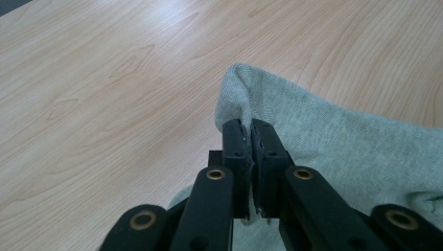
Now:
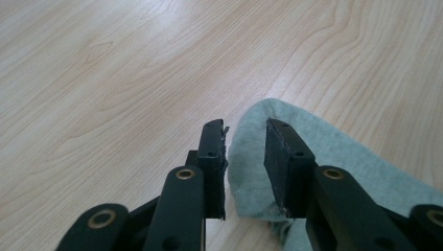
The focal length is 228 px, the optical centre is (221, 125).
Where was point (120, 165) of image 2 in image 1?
[58, 237]
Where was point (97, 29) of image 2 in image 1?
[66, 84]
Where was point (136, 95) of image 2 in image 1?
[88, 160]
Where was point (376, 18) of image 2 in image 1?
[333, 98]
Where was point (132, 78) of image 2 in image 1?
[88, 141]
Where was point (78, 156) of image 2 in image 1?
[19, 222]
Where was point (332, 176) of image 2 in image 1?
on the gripper
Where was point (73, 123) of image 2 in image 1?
[22, 185]
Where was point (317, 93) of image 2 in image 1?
hidden
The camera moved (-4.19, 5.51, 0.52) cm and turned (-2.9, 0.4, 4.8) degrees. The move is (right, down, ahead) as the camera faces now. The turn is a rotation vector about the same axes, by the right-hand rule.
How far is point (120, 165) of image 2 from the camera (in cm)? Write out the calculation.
Match in image 1: (58, 237)
Lens distortion: small
Without the rotation = (58, 237) rotated by (2.9, -0.4, -4.8) degrees = (69, 236)
Parallax in y = 236 - 165 = 71 px
Pixels from centre = 236 - 125 = 111 px
Depth = (focal length × move down - pixels from centre × move ahead) / parallax = (228 × 5.51 - 111 × 0.52) / 71 = (1256.28 - 57.72) / 71 = 1198.56 / 71 = 16.9 cm
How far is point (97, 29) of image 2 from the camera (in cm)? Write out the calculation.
Match in image 1: (66, 84)
Lens distortion: small
Without the rotation = (66, 84) rotated by (2.9, -0.4, -4.8) degrees = (59, 85)
Parallax in y = 85 - 29 = 56 px
Pixels from centre = 85 - 125 = -40 px
Depth = (focal length × move down - pixels from centre × move ahead) / parallax = (228 × 5.51 - (-40) × 0.52) / 56 = (1256.28 - (-20.8)) / 56 = 1277.08 / 56 = 22.8 cm
